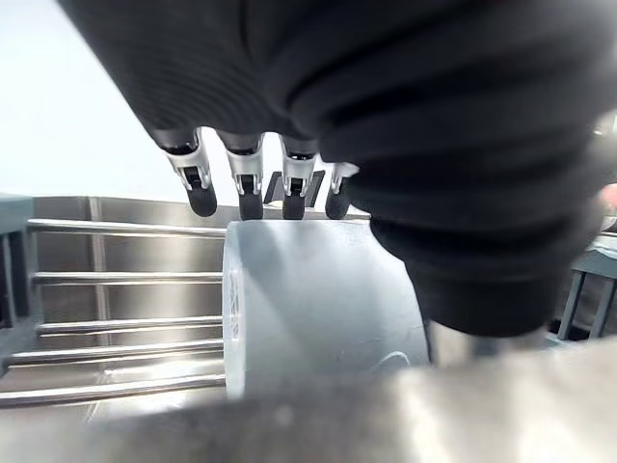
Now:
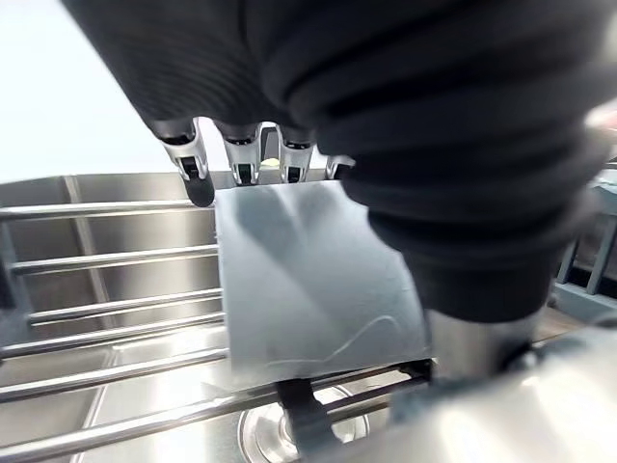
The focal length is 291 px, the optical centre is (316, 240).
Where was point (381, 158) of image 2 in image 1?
on the gripper
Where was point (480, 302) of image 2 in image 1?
on the gripper
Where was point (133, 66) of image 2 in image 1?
on the gripper
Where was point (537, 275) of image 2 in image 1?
on the gripper
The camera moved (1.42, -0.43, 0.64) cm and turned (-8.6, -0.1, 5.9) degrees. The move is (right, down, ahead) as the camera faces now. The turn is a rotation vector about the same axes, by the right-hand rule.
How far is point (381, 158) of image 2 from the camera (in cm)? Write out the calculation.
In image 1: it moves with the camera, so can't triangulate
Depth ≈ 6.1 cm
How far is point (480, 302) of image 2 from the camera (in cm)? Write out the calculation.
In image 1: it moves with the camera, so can't triangulate
Depth ≈ 6.8 cm
